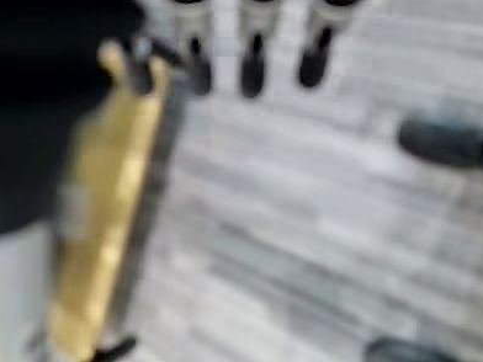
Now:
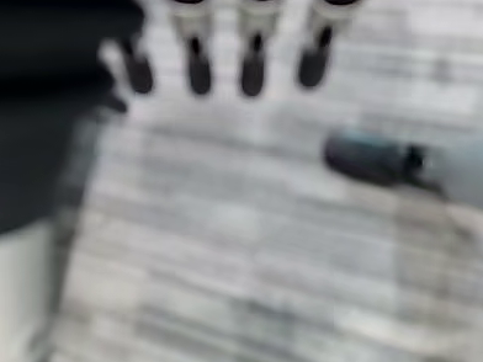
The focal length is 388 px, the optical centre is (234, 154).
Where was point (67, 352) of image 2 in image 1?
[151, 280]
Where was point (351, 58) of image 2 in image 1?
[438, 37]
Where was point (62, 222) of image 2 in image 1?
[152, 173]
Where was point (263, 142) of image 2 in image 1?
[336, 116]
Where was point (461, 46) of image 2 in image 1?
out of view
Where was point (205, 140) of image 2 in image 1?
[280, 111]
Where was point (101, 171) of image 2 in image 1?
[186, 131]
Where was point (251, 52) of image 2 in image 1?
on the gripper
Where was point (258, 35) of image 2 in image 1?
on the gripper
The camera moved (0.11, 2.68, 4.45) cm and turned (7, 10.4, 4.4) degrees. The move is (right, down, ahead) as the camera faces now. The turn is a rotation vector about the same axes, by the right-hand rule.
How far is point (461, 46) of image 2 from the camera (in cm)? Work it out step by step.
Same point in image 1: out of view, so can't triangulate
Estimated depth ≈ 51.9 cm
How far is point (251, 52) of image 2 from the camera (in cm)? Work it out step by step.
Same point in image 1: it moves with the camera, so can't triangulate
Estimated depth ≈ 15.2 cm
